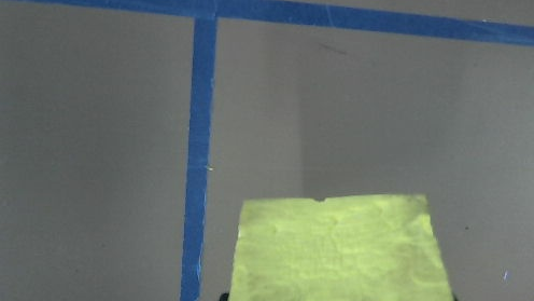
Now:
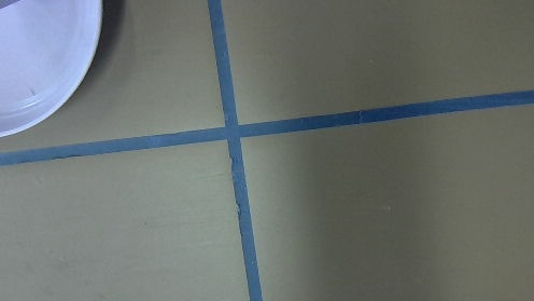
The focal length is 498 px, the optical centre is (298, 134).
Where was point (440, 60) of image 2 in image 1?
out of view
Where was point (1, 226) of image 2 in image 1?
out of view
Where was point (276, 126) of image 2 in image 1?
out of view
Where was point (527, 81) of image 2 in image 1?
out of view
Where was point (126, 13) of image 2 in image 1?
out of view
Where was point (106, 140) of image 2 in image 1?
out of view
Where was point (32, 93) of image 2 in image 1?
out of view
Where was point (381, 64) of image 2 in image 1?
out of view
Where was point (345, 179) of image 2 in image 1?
out of view
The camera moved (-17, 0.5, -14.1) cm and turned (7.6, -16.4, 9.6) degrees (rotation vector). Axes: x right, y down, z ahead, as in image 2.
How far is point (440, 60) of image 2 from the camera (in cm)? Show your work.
Same point in image 1: out of view, so can't triangulate
Depth ≈ 36.4 cm
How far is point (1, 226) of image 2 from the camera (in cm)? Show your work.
Same point in image 1: out of view, so can't triangulate
Depth ≈ 39.9 cm
